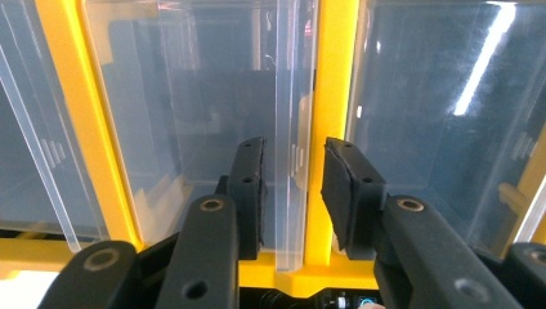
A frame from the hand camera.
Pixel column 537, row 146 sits 10.9 cm from the camera.
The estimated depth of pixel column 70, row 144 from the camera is 11.5 cm.
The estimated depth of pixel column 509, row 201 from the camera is 12.0 cm.
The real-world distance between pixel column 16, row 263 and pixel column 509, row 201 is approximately 23.3 cm.
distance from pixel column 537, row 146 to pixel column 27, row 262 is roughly 23.5 cm
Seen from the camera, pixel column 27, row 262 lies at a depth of 13.8 cm.
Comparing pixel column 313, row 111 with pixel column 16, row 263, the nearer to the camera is pixel column 313, row 111.
